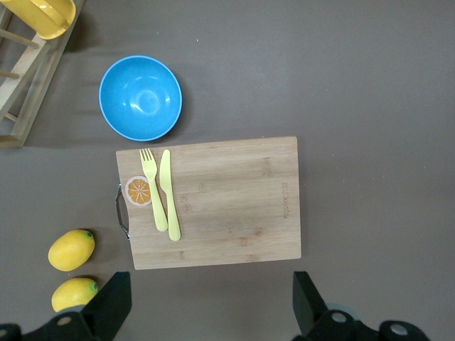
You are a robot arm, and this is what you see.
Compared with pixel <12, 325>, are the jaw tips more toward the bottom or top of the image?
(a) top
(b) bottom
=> a
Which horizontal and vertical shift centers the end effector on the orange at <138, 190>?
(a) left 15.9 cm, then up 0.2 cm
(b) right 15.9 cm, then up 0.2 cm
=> a
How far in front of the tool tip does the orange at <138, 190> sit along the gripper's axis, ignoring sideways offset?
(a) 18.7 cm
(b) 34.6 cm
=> b
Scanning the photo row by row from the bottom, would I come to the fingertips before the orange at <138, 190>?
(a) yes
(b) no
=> a
